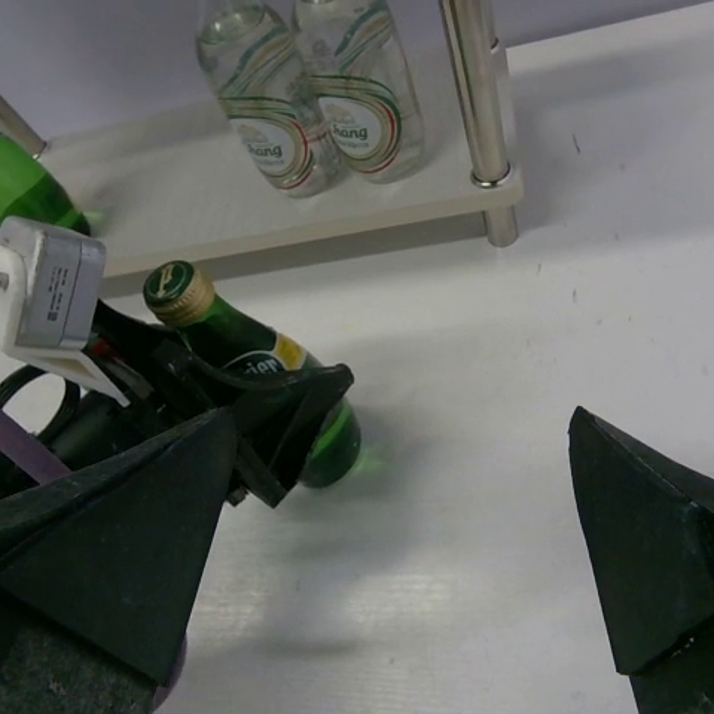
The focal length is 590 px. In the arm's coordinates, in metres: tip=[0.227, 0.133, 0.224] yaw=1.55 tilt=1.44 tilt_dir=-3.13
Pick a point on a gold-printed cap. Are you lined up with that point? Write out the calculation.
Gold-printed cap: at (177, 289)
Where the gripper would land, going straight down: (516, 586)
Gap right in the picture ≈ -0.109 m
Gap up in the picture ≈ 0.090 m
Picture right, in the arm's axes = (cos(yaw), sin(yaw)) = (cos(1.55), sin(1.55)) = (0.021, 1.000)
Picture up, in the arm's axes = (-sin(yaw), cos(yaw)) = (-1.000, 0.021)
Move = gap right × picture right + gap up × picture up = -0.109 × (0.021, 1.000) + 0.090 × (-1.000, 0.021) = (-0.092, -0.107) m
Goal = tip + move = (0.227, 0.133) + (-0.092, -0.107) = (0.135, 0.026) m
Distance to move = √((-0.092)² + (-0.107)²) = 0.141 m
Lined up (within 0.02 m)? 0.141 ≥ 0.02, so no
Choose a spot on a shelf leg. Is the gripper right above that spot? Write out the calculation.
Shelf leg: at (482, 95)
Where the gripper would land, going straight down: (516, 586)
Gap right in the picture ≈ 0.019 m (as if seen from straight overhead; perspective puts the point's pixel left of the landing spot)
Gap up in the picture ≈ 0.252 m
Picture right, in the arm's axes = (cos(yaw), sin(yaw)) = (cos(1.55), sin(1.55)) = (0.021, 1.000)
Picture up, in the arm's axes = (-sin(yaw), cos(yaw)) = (-1.000, 0.021)
Move = gap right × picture right + gap up × picture up = 0.019 × (0.021, 1.000) + 0.252 × (-1.000, 0.021) = (-0.252, 0.024) m
Goal = tip + move = (0.227, 0.133) + (-0.252, 0.024) = (-0.025, 0.157) m
Distance to move = √((-0.252)² + 0.024²) = 0.253 m
Lined up (within 0.02 m)? 0.253 ≥ 0.02, so no
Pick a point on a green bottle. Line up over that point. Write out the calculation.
Green bottle: at (223, 335)
Where the gripper would land, going straight down: (516, 586)
Gap right in the picture ≈ -0.105 m
Gap up in the picture ≈ 0.086 m
Picture right, in the arm's axes = (cos(yaw), sin(yaw)) = (cos(1.55), sin(1.55)) = (0.021, 1.000)
Picture up, in the arm's axes = (-sin(yaw), cos(yaw)) = (-1.000, 0.021)
Move = gap right × picture right + gap up × picture up = -0.105 × (0.021, 1.000) + 0.086 × (-1.000, 0.021) = (-0.088, -0.103) m
Goal = tip + move = (0.227, 0.133) + (-0.088, -0.103) = (0.139, 0.030) m
Distance to move = √((-0.088)² + (-0.103)²) = 0.135 m
Lined up already (within 0.02 m)? 0.135 ≥ 0.02, so no
